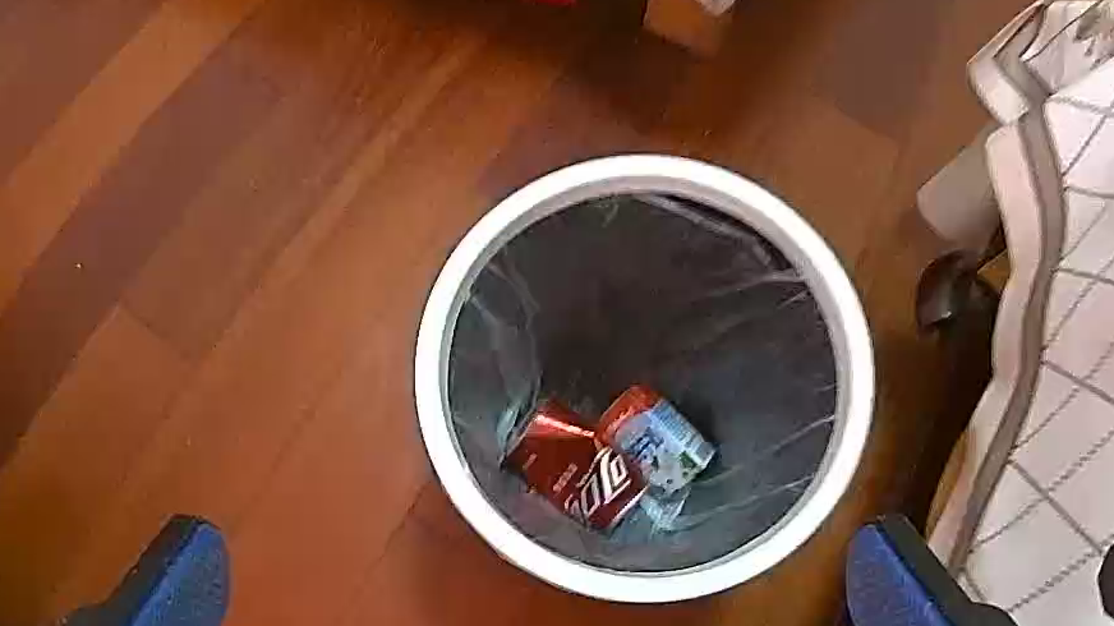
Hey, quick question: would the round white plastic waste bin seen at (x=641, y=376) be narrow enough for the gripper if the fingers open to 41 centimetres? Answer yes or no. Yes.
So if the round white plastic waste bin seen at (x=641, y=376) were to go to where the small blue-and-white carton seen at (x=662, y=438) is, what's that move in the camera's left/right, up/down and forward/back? Right by 2 centimetres, down by 5 centimetres, back by 1 centimetre.
